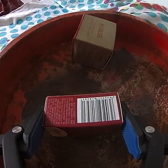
From this photo, how wide is the tan cardboard box located at (94, 40)?
A: 4.2cm B: 21.1cm C: 7.2cm D: 12.3cm
A
Out of the dark red box located at (83, 111) and the dotted cloth located at (2, 38), which is closer in?
A: the dotted cloth B: the dark red box
B
What's the real length of the tan cardboard box located at (94, 40), longest dimension?
A: 3.3cm B: 6.2cm
B
distance camera the tan cardboard box located at (94, 40)
A: 13.2cm B: 8.6cm
A
